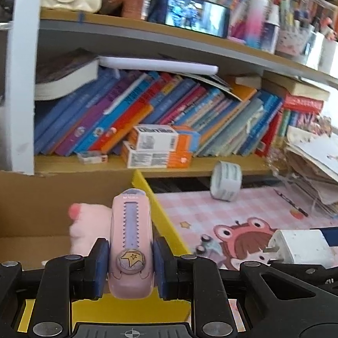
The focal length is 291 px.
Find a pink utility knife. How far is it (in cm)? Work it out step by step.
Location: (131, 244)
Opposite edges: (110, 244), (151, 244)
Size in pixels = 151 - 110 = 41 px
Real size ≈ 1.8 cm
Depth = focal length * real size / size in pixels = 291 * 1.8 / 41 = 12.8 cm
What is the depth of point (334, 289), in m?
0.135
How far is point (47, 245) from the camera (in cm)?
41.2
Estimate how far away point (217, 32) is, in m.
0.525
